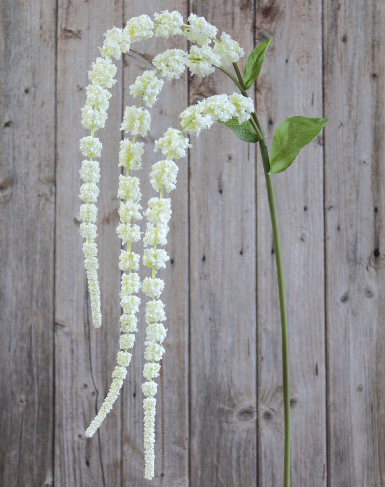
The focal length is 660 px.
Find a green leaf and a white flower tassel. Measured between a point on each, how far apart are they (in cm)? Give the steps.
Green leaf: at (293, 140), depth ≈ 95.7 cm
White flower tassel: at (156, 284), depth ≈ 82.5 cm
Gap across the image ≈ 27.6 cm
Depth gap = 95.7 − 82.5 = 13.2 cm
Total distance = √(gap across the image² + depth gap²) = √(27.6² + 13.2²) = 30.6 cm
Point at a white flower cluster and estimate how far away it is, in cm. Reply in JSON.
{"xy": [92, 170], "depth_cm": 83.0}
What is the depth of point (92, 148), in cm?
83.2
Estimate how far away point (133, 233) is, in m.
0.834
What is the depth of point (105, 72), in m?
0.844
